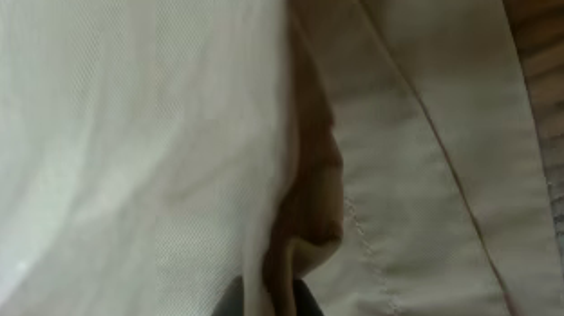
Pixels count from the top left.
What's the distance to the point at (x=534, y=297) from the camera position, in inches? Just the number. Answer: 5.3
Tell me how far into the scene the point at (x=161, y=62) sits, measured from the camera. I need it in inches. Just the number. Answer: 5.5
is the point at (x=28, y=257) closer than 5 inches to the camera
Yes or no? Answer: No.
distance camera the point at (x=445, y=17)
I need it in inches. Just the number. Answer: 4.7
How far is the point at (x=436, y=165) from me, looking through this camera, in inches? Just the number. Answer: 5.1
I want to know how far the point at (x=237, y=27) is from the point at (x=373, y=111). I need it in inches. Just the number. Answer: 1.4
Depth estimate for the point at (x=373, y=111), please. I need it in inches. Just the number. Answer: 5.1
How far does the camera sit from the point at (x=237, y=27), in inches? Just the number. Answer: 5.1
